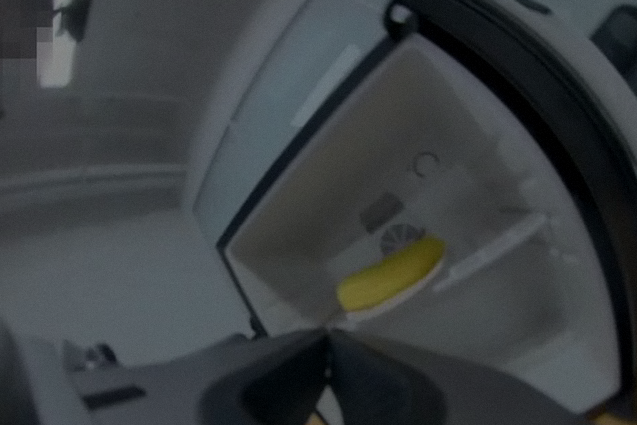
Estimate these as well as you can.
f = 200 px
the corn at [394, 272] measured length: 154 mm.
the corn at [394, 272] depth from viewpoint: 238 mm.
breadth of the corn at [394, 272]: 45 mm.
